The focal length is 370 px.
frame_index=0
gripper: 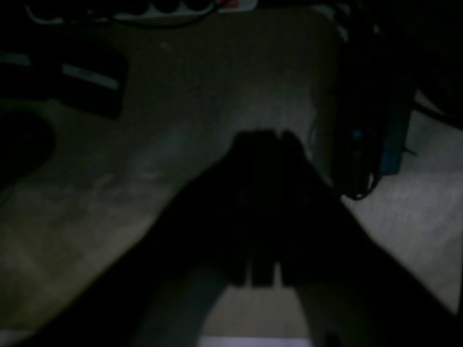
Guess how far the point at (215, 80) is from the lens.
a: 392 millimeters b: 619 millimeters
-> b
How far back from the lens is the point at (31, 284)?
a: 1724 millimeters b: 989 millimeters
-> b
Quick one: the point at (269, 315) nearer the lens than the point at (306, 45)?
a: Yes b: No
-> b
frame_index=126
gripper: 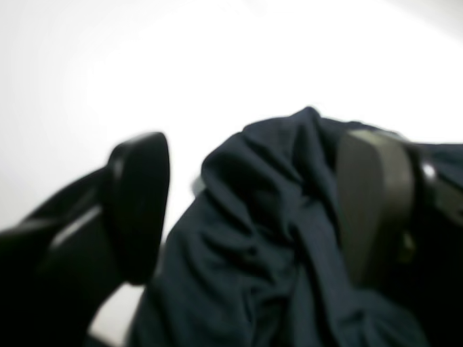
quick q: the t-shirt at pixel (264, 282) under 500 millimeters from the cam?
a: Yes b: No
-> a
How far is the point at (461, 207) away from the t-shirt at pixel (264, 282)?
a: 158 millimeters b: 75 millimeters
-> a
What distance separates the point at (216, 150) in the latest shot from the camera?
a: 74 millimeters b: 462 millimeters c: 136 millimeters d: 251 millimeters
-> d
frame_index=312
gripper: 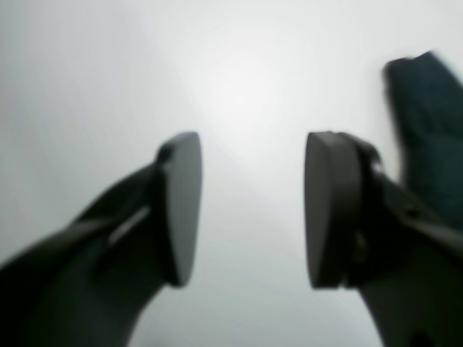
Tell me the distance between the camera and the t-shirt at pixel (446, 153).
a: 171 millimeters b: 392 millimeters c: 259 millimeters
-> c
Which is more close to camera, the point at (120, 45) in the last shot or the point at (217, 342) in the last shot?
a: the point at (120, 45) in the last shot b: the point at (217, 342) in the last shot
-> b
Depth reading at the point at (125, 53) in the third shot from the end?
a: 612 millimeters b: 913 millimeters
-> a
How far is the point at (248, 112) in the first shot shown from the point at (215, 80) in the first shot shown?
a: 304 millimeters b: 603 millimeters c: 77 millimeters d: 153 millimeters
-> c
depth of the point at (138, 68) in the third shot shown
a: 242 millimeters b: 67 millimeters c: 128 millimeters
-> a
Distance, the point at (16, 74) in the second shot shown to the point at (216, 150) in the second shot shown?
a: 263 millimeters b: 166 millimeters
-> b
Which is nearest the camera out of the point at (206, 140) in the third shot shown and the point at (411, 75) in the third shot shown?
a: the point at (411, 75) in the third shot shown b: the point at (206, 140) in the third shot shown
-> b
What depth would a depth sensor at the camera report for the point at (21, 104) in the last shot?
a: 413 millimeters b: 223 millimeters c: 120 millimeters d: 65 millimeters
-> b
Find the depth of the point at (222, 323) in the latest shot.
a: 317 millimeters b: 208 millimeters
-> b
